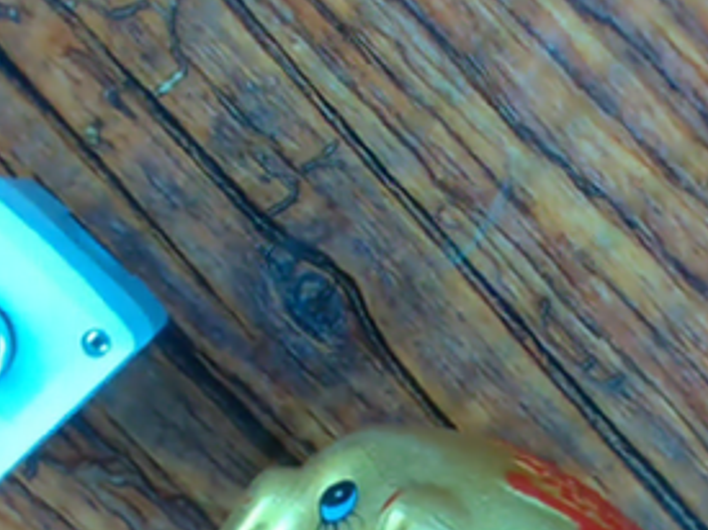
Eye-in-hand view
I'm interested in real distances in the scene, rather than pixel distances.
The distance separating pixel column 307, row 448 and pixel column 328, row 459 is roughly 63mm.
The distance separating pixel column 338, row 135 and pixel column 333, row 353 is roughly 79mm.
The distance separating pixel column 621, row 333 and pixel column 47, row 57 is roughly 227mm.
